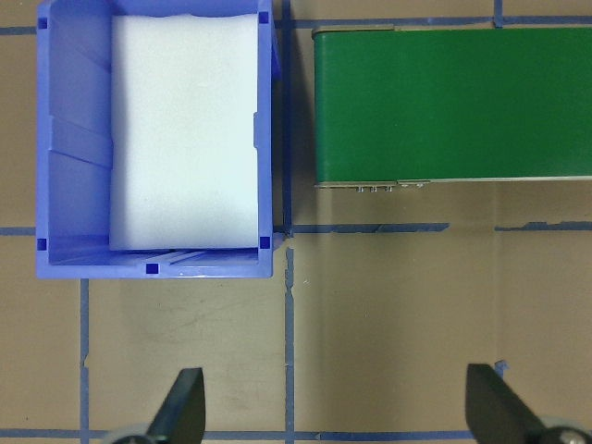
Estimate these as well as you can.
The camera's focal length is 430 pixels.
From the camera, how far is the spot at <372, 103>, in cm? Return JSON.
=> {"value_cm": 42.6}
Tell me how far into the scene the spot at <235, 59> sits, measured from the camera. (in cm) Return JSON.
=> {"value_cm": 46.8}
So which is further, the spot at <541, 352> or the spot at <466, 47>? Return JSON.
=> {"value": "spot at <541, 352>"}
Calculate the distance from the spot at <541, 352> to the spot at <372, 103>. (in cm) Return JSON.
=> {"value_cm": 34.3}
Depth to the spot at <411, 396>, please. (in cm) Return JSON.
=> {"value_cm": 49.4}
